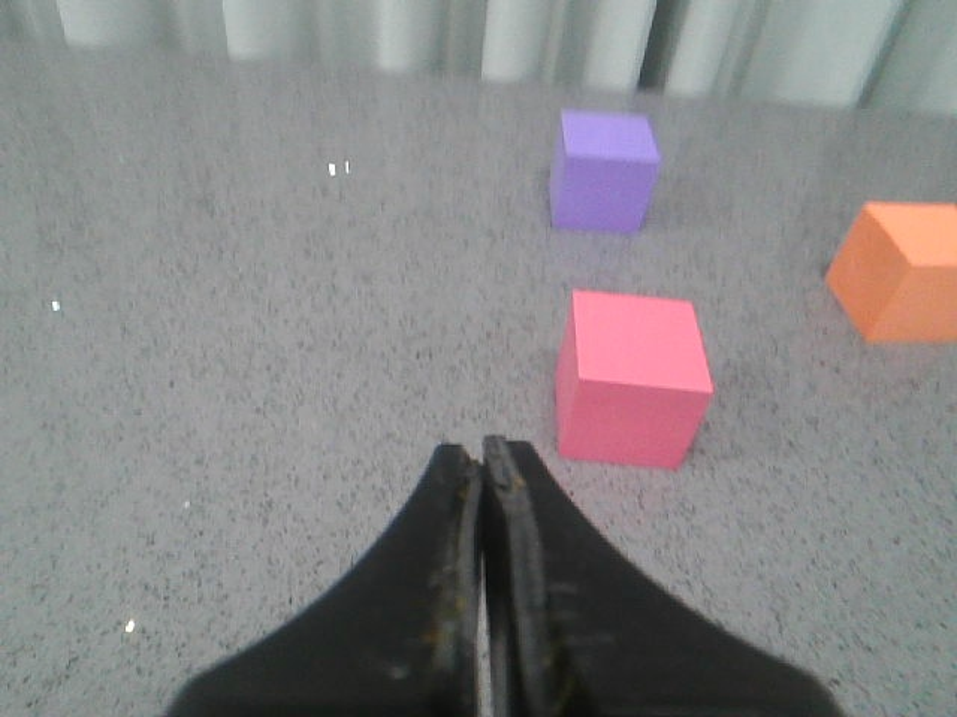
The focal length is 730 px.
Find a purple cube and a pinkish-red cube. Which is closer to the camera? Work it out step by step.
Purple cube: pixel (606, 169), depth ≈ 47.2 cm
Pinkish-red cube: pixel (634, 375), depth ≈ 32.4 cm
Depths: 32.4 < 47.2
Closer: pinkish-red cube
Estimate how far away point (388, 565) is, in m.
0.081
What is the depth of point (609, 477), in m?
0.357
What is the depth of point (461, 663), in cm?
6.6
